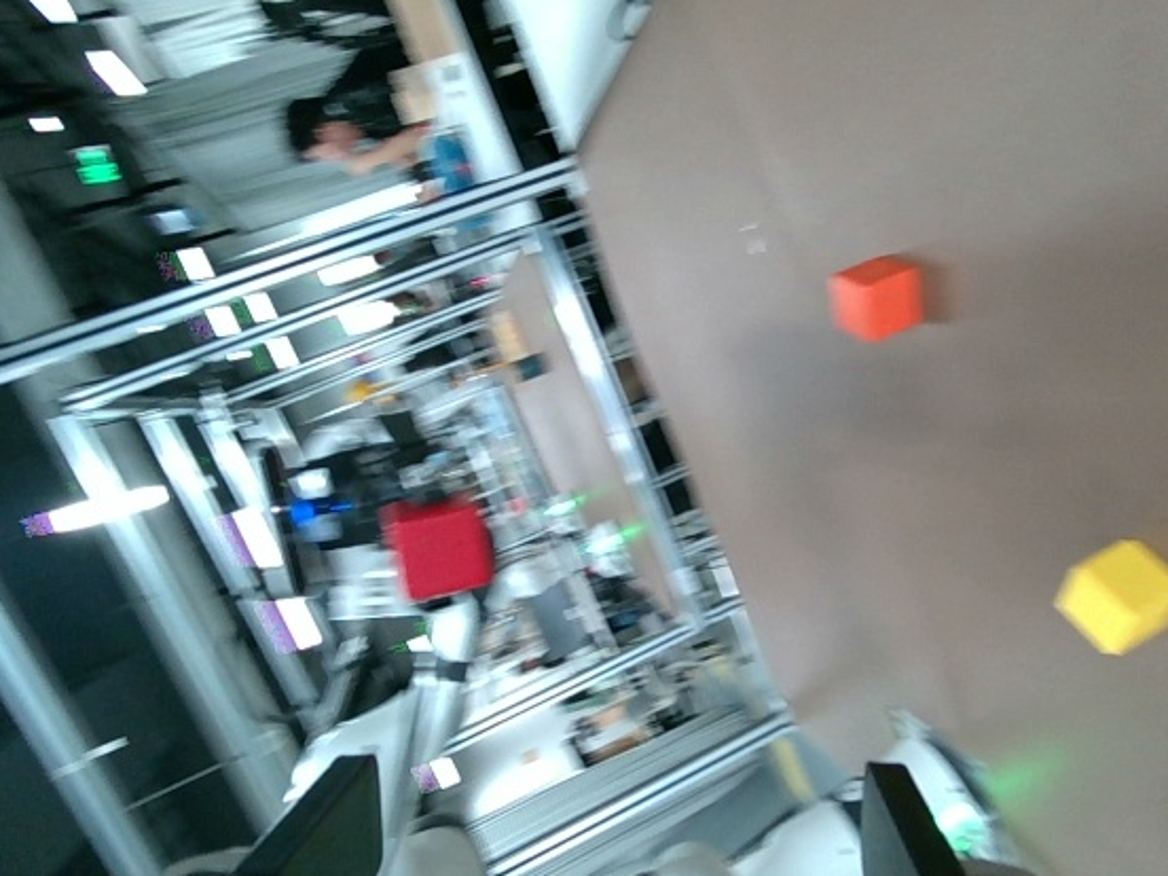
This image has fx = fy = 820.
The breadth of the yellow cube at [1122, 597] is about 7.1 centimeters.
Seen from the camera, the yellow cube at [1122, 597] lies at a depth of 53.9 centimeters.
The orange cube at [877, 295] is roughly 7.0 centimeters across.
